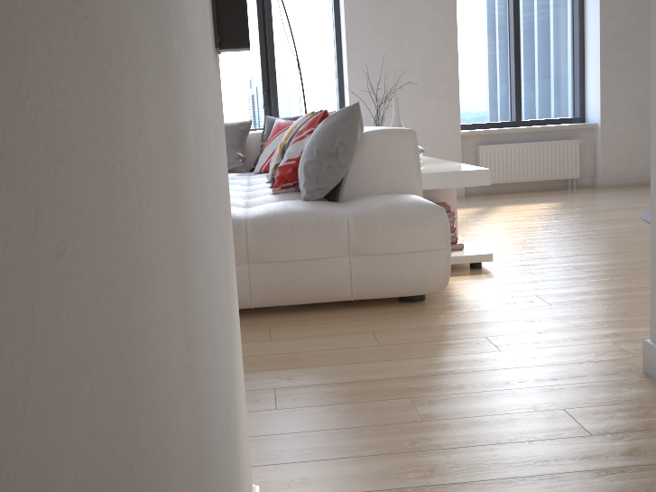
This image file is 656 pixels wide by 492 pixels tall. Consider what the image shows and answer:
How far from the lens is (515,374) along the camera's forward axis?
7.89 feet

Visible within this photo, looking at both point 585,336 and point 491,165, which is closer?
point 585,336

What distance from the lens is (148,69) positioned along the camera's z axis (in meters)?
0.43

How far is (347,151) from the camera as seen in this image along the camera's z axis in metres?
3.54

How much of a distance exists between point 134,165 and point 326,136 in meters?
3.21

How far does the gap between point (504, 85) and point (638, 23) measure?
128cm

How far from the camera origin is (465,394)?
7.42ft

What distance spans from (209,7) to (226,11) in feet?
0.39

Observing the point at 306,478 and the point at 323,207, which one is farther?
the point at 323,207

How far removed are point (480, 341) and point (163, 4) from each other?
7.78ft

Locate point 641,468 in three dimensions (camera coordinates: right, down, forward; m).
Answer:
(0.68, 0.48, 1.75)

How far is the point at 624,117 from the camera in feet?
24.1

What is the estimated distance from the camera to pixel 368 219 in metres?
3.24

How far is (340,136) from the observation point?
3488mm

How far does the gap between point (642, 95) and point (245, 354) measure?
5829 mm

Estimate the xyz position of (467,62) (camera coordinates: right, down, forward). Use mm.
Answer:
(1329, -1742, 7617)

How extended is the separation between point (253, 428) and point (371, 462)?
0.39 metres

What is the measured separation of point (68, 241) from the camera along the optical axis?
222 mm

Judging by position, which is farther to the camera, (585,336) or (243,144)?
(243,144)

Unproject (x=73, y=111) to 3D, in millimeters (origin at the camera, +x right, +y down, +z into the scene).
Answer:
(-77, -41, 241)

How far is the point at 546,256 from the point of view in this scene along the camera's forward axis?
4.24 m

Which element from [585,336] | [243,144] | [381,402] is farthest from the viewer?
[243,144]

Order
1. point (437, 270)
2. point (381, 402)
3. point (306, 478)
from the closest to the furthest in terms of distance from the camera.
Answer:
point (306, 478)
point (381, 402)
point (437, 270)
